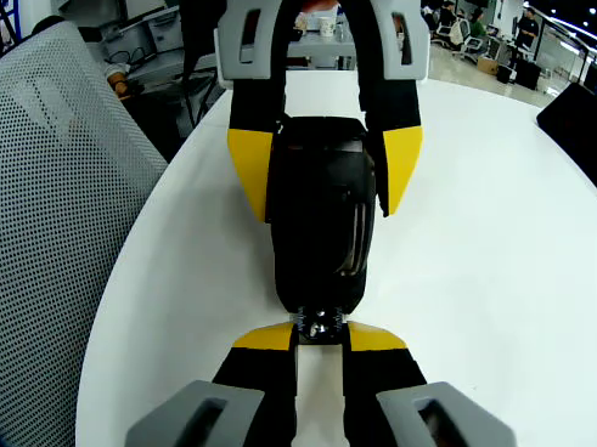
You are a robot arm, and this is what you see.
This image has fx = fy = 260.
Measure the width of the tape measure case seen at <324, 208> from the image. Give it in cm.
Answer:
4.2cm
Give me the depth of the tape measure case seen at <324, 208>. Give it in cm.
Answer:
9.6cm
